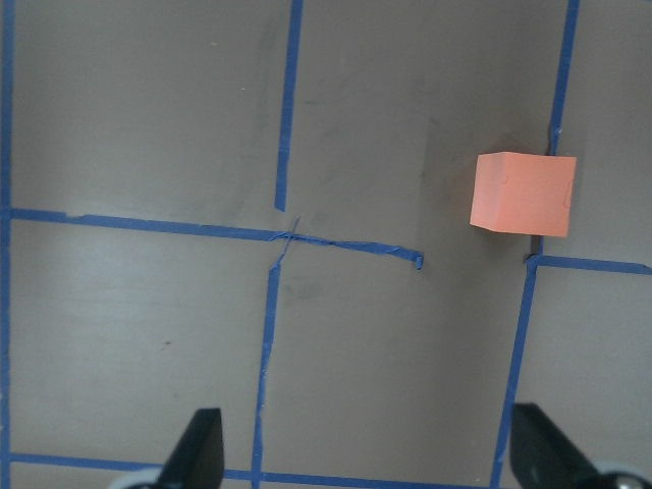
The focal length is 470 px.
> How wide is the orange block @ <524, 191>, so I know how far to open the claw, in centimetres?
7.7 centimetres
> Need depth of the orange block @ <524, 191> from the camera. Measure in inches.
14.6 inches
